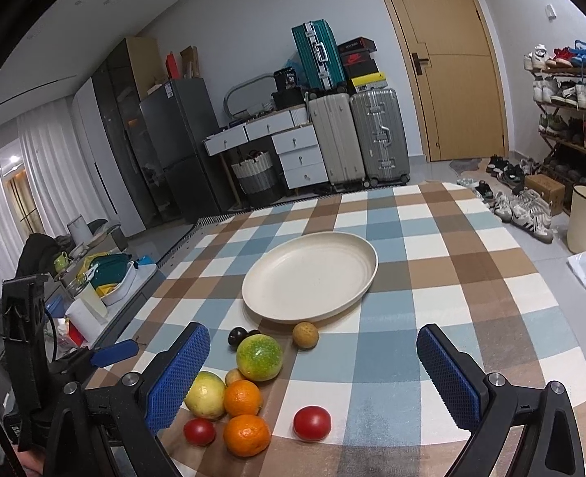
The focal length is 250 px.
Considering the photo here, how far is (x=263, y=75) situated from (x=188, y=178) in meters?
1.20

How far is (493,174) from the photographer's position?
1436 mm

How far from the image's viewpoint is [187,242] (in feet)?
6.76

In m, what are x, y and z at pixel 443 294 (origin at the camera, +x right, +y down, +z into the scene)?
(0.181, 0.065, 0.259)

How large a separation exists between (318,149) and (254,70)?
1.10 meters

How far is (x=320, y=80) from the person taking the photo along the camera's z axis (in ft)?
5.23

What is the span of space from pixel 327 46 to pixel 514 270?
1.89 m

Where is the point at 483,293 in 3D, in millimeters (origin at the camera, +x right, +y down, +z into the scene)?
(228, 63, 235)

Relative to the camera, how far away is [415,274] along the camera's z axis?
0.31m

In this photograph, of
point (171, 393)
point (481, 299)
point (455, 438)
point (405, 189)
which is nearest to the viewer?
point (171, 393)

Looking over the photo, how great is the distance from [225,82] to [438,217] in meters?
2.49

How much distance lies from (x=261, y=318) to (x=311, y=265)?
0.12m

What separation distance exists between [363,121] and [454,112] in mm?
1000

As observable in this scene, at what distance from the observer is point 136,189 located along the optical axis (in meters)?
2.62

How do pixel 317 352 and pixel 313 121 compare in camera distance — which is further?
pixel 313 121

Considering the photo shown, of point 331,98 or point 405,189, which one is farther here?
point 331,98

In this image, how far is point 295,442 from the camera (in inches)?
6.56

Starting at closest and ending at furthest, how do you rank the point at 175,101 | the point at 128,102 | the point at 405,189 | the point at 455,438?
the point at 455,438, the point at 405,189, the point at 175,101, the point at 128,102

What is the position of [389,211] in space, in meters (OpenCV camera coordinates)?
(0.196, -0.056, 0.486)

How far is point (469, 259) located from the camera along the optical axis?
0.29m

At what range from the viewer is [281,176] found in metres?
2.19

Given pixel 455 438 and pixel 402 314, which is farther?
pixel 402 314

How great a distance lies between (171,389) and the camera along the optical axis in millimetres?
72
